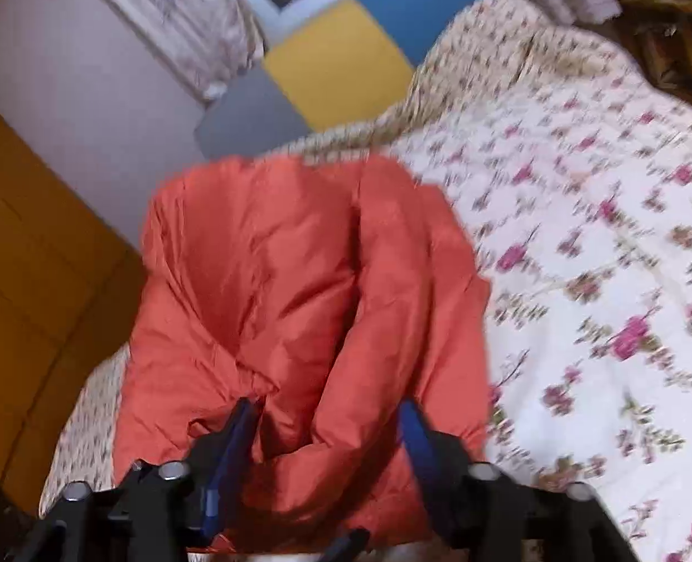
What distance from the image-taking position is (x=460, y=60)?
33.13 inches

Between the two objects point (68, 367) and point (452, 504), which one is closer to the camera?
point (452, 504)

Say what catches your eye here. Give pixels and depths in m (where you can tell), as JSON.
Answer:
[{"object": "jacket", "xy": [269, 260]}, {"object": "bedspread", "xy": [604, 282], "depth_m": 0.181}]

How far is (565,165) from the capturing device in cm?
27.5

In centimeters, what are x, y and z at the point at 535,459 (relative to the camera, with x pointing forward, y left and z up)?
(14.1, -10.1, -8.9)

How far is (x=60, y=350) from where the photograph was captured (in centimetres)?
111.2

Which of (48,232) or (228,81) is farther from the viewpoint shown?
(48,232)

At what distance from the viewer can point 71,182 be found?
1449 mm

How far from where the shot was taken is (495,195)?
0.308 metres

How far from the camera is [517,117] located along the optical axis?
389mm

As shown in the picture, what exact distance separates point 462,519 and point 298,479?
0.069 metres

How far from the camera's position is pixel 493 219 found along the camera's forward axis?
28.8cm

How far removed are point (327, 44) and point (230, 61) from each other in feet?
1.301

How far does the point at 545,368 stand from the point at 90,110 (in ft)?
6.392

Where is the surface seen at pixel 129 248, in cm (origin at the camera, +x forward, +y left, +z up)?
(172.4, 126.3, 22.6)

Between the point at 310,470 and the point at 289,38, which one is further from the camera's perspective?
the point at 289,38

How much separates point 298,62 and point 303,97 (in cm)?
13.0

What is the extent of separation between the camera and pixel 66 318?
120.2 centimetres
